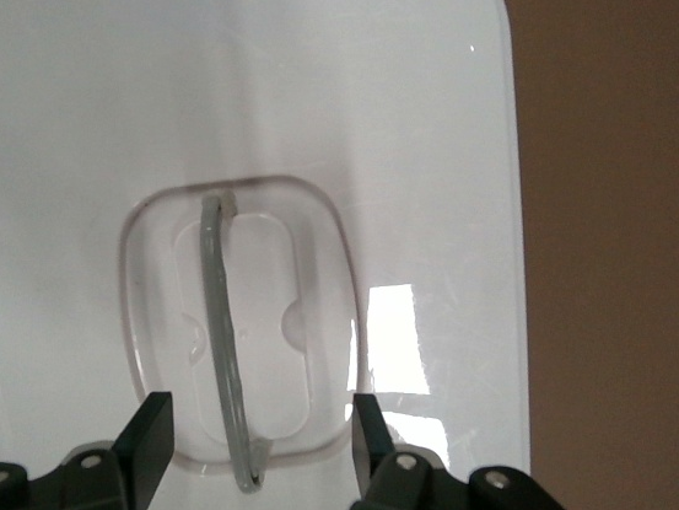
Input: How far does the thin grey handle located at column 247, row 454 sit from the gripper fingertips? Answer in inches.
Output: 0.7
